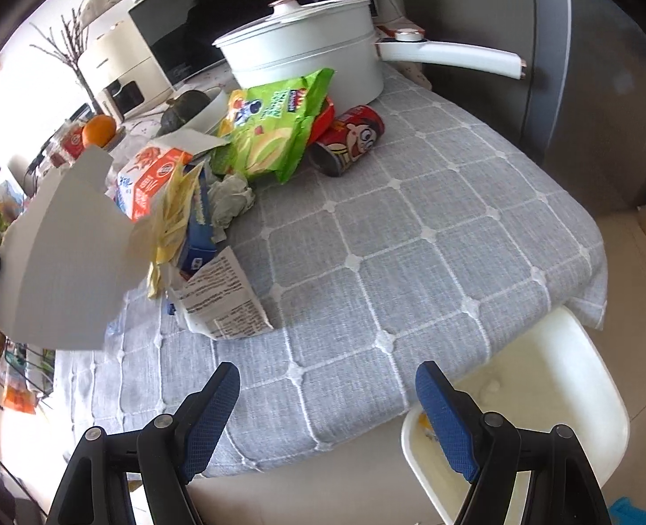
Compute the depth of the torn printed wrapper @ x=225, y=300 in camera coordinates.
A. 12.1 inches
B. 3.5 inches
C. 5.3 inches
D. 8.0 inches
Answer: D
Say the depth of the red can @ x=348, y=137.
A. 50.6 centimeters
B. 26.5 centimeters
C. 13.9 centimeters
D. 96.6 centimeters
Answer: B
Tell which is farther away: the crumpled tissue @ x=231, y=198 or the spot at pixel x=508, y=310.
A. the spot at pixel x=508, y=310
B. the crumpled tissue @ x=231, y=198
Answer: B
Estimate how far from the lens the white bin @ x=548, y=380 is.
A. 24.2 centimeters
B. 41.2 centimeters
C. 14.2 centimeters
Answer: A
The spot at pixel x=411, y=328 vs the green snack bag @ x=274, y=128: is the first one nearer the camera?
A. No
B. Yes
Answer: B
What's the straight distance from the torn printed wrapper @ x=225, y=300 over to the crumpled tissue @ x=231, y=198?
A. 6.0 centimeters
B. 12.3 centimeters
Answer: B
